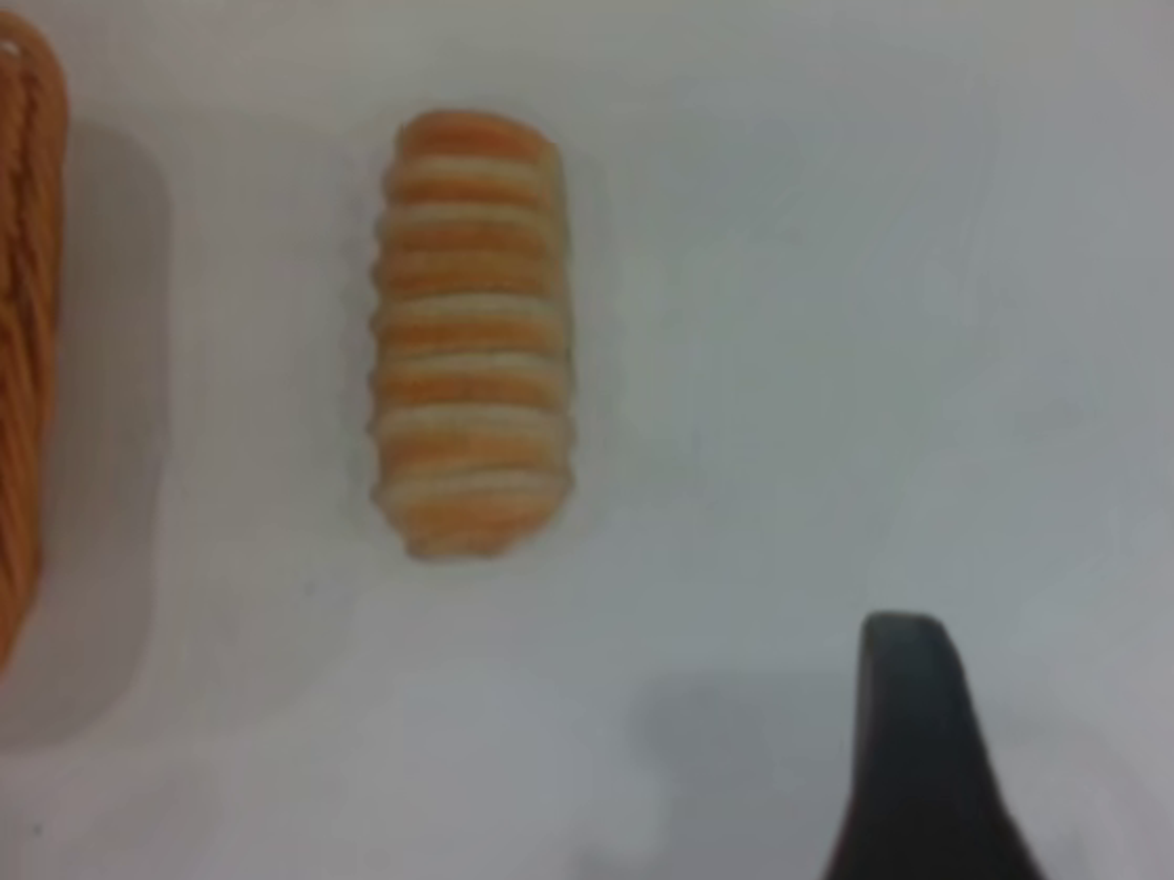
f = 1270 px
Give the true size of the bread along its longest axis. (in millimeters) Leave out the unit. 144
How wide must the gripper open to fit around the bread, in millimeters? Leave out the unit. 62
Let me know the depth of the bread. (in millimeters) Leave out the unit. 391
